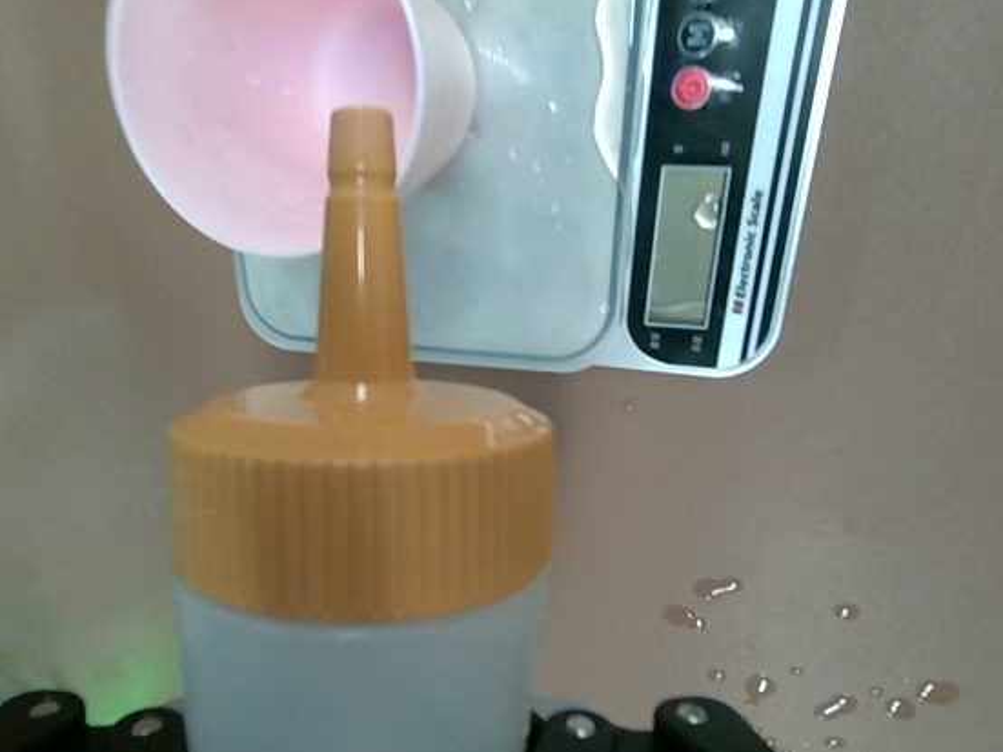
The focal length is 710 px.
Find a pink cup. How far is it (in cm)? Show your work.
Pixel: (263, 93)
Opposite edges: (115, 111), (472, 111)
Size in the image = 472 - 115 = 357 px
True size ≈ 9.5 cm
Depth = focal length · true size / size in the image = 710 · 9.5 / 357 = 18.9 cm
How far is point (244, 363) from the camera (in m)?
0.335
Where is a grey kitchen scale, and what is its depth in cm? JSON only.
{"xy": [710, 182], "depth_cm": 22.6}
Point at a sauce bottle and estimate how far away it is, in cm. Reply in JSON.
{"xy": [363, 654], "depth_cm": 7.5}
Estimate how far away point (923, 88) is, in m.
0.217
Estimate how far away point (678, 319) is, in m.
0.247
